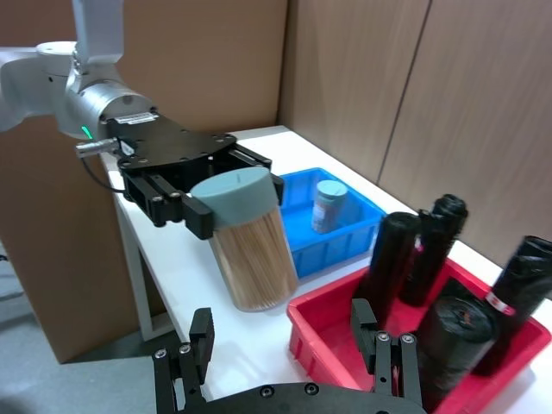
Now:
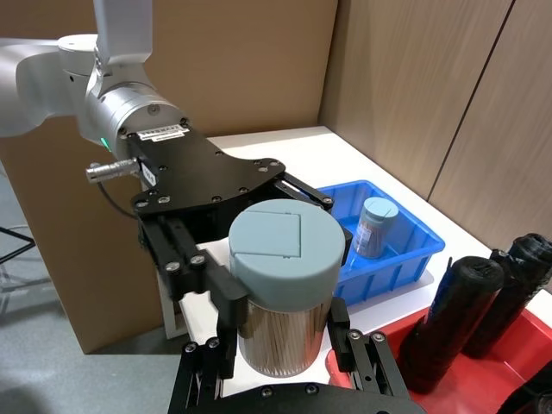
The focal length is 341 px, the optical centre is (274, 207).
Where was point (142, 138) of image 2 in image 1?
[120, 122]
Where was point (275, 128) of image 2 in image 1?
[237, 128]
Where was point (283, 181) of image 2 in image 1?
[235, 150]
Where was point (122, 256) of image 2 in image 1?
[94, 260]
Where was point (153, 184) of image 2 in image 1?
[131, 154]
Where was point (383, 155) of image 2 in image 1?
[336, 147]
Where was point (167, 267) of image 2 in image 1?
[153, 199]
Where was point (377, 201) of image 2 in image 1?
[329, 183]
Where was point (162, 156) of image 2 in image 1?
[138, 133]
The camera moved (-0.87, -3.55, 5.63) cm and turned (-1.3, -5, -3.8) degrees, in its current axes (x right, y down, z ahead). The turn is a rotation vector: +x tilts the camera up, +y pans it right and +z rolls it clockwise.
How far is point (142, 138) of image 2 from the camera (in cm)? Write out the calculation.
Same point in image 1: (120, 122)
Lens distortion: small
Corrected for the turn = (120, 122) rotated by (1.3, 5, 3.8) degrees = (160, 108)
Disparity in y = 108 - 138 = -30 px
Pixels from centre = 108 - 207 = -99 px
Depth = (focal length * move down - pixels from centre * move ahead) / disparity = (341 * (-3.55) - (-99) * 5.63) / (-30) = (-1210.55 - (-557.37)) / (-30) = -653.18 / (-30) = 21.8 cm
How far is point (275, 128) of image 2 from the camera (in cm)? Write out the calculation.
Same point in image 1: (237, 128)
Lens distortion: small
Corrected for the turn = (237, 128) rotated by (1.3, 5, 3.8) degrees = (272, 119)
Disparity in y = 119 - 128 = -9 px, too small to triangulate
Depth ~ 87.8 cm
